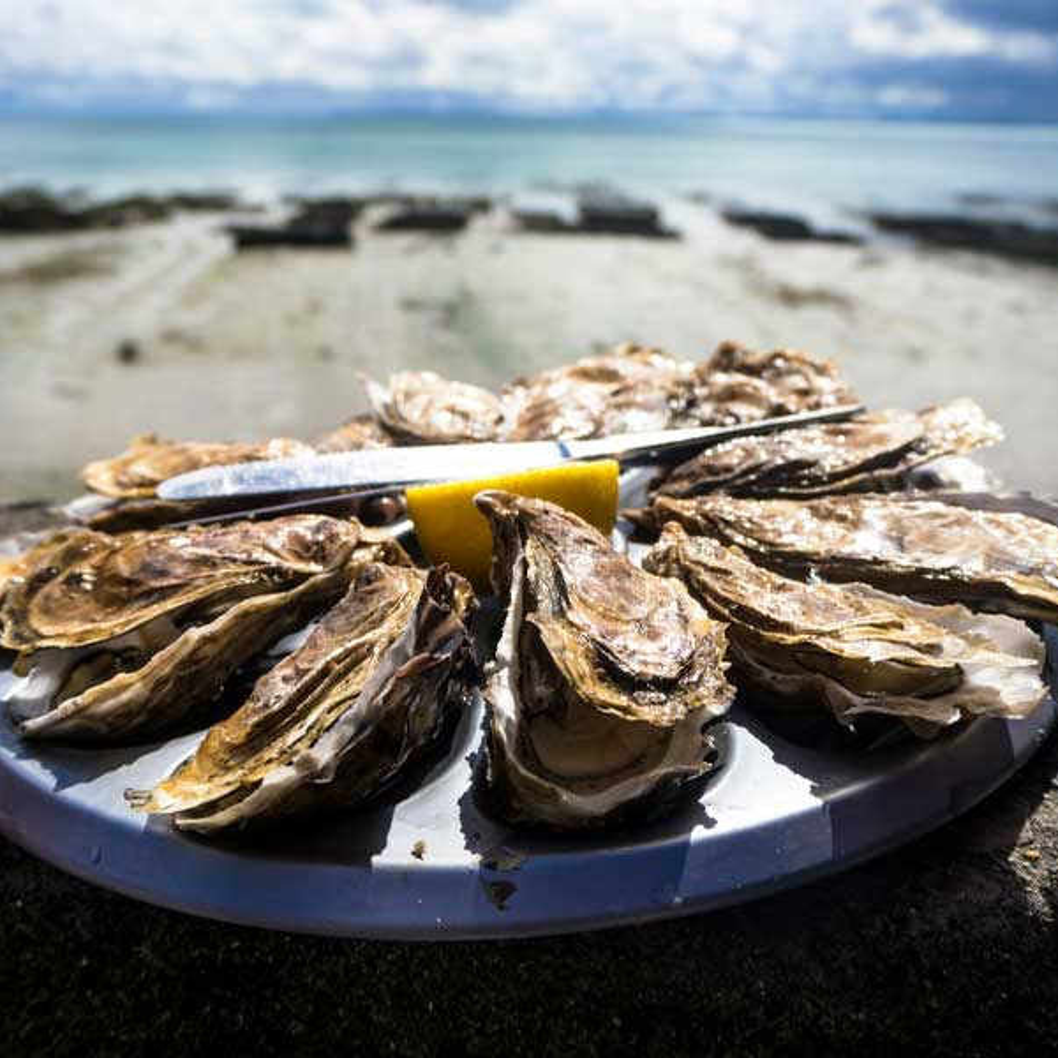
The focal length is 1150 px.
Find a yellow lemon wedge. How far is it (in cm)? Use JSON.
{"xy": [469, 528], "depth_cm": 30.6}
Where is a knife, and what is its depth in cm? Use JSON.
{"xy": [461, 462], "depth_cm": 32.6}
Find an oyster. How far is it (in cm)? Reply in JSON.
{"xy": [937, 554], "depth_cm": 29.7}
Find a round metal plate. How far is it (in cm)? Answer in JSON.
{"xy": [455, 841], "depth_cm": 23.6}
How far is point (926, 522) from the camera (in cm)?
30.8
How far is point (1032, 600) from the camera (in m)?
0.279
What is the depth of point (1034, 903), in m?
0.263
